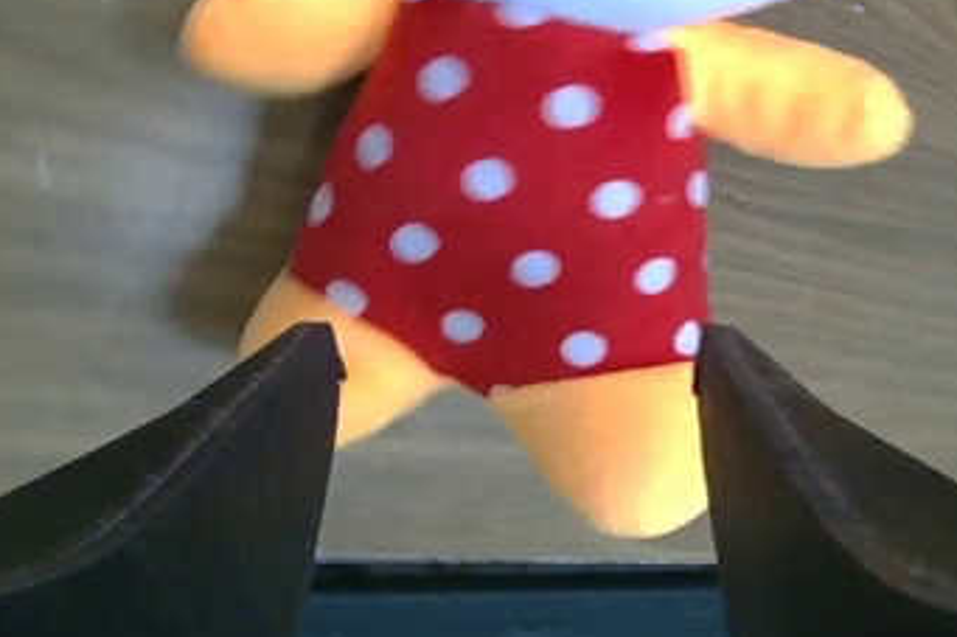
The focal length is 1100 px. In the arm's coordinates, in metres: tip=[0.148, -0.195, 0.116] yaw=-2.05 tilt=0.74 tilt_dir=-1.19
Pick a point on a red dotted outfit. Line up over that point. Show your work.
Red dotted outfit: at (509, 206)
Spot straight below the gripper: (328, 208)
Gap right in the image ≈ 0.025 m
Gap up in the image ≈ 0.003 m
Image right, in the arm's axes = (cos(yaw), sin(yaw)) = (cos(-2.05), sin(-2.05)) = (-0.461, -0.887)
Image up, in the arm's axes = (-sin(yaw), cos(yaw)) = (0.887, -0.461)
Move = gap right × image right + gap up × image up = 0.025 × (-0.461, -0.887) + 0.003 × (0.887, -0.461) = (-0.009, -0.024) m
Goal = tip + move = (0.148, -0.195) + (-0.009, -0.024) = (0.139, -0.219) m
Distance to move = √((-0.009)² + (-0.024)²) = 0.026 m
Already lined up (within 0.02 m)? 0.026 ≥ 0.02, so no
